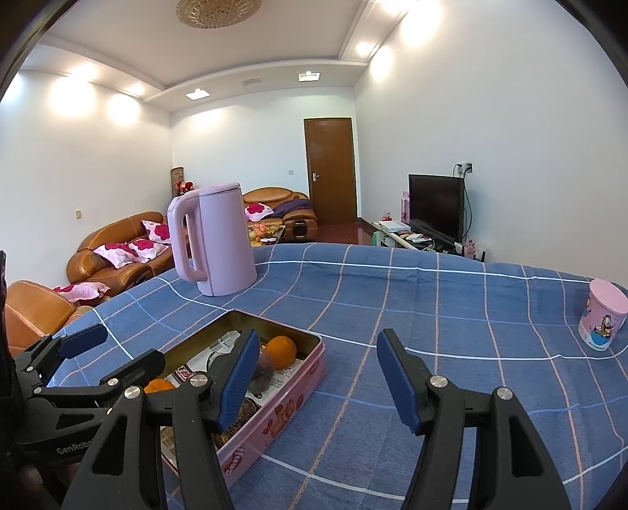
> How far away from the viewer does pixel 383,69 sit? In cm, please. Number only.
215.3
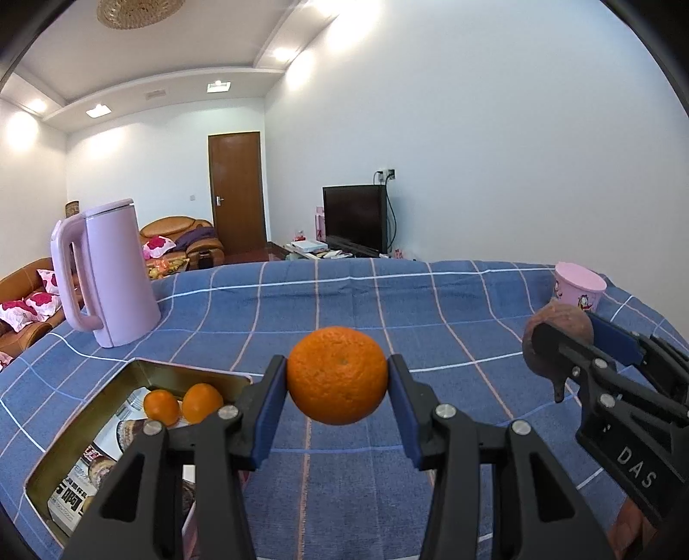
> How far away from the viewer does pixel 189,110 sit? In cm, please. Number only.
291.5
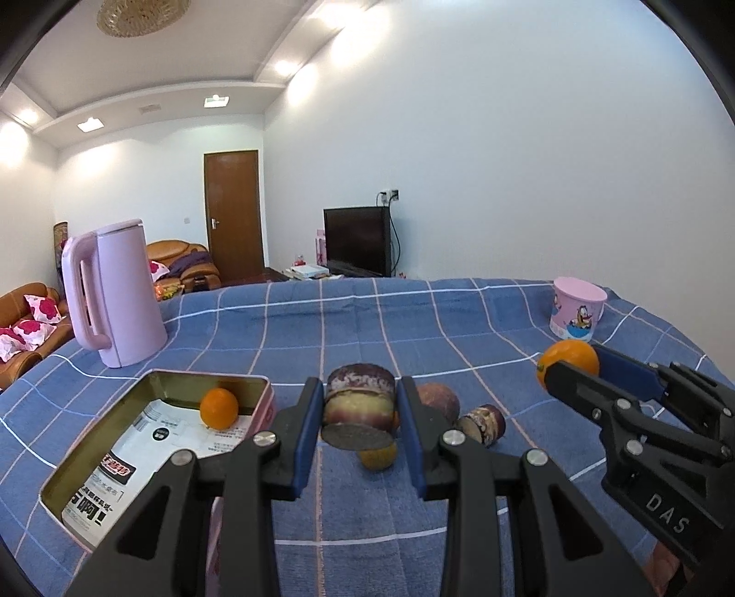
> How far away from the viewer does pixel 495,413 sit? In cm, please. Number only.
19.5
